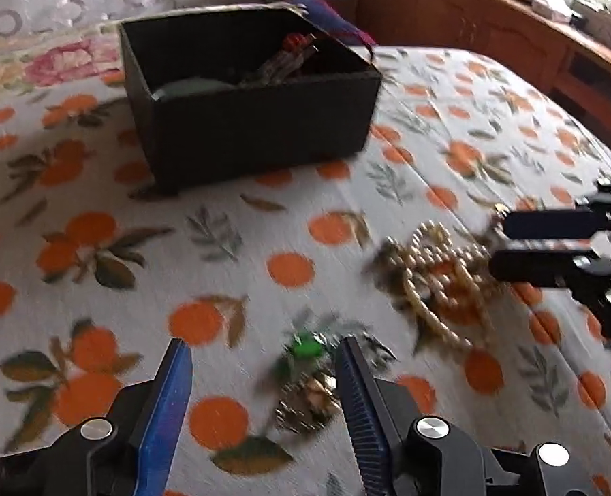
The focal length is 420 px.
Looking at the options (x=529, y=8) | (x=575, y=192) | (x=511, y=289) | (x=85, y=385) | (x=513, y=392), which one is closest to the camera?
(x=85, y=385)

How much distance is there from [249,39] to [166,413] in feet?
0.895

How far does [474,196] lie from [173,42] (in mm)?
225

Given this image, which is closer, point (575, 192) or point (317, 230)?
point (317, 230)

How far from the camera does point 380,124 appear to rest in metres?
0.287

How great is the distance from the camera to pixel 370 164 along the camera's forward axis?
9.88 inches

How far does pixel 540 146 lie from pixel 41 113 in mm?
401

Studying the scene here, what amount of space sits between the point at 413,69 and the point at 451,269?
252 millimetres

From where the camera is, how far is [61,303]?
0.155 m

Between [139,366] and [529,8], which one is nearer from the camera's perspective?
[139,366]

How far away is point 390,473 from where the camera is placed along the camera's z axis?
2.63 inches

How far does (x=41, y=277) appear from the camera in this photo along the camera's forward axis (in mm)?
162

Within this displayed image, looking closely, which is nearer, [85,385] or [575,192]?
[85,385]

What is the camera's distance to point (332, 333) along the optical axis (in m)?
0.168

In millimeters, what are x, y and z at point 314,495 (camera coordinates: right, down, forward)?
(5, 83, 123)

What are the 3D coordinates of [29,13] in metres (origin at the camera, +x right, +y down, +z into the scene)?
(-1.243, -1.097, 1.395)

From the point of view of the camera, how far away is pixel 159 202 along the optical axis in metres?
0.204

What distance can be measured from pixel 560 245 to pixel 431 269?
4.25 inches

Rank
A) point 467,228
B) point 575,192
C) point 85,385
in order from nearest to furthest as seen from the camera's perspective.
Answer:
point 85,385, point 467,228, point 575,192

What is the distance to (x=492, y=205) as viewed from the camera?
244mm

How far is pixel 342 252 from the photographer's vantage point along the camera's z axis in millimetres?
199

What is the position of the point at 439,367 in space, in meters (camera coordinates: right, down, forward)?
(0.056, 0.050, 0.164)

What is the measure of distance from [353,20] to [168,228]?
195.1 cm
